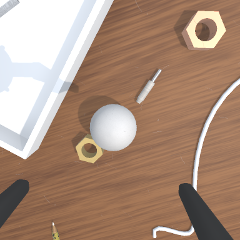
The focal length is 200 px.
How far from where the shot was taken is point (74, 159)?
0.944 ft

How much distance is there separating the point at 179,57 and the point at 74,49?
12.8 centimetres

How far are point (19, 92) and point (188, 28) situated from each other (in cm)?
22.3

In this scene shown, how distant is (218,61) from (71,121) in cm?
20.4

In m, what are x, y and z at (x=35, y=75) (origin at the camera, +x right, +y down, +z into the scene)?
(-0.109, -0.057, 0.262)

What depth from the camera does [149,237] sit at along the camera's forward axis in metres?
0.312

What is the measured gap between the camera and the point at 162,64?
257 mm

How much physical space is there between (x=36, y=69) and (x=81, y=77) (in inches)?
2.29

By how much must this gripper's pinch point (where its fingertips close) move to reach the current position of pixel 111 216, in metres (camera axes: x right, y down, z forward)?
(-0.004, 0.108, 0.194)

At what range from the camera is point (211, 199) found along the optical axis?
0.295m

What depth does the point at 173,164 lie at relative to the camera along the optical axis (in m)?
0.285

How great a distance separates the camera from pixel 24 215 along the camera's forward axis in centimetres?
31.0

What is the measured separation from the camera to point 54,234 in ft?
1.001

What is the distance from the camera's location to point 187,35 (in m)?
0.236

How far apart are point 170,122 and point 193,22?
0.121 meters

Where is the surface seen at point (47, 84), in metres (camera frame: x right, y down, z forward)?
(-0.094, -0.046, 0.264)

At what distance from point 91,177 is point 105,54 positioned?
0.172 meters

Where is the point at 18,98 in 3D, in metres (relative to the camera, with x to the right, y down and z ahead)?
(-0.135, -0.029, 0.269)

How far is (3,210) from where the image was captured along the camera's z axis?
0.088 metres
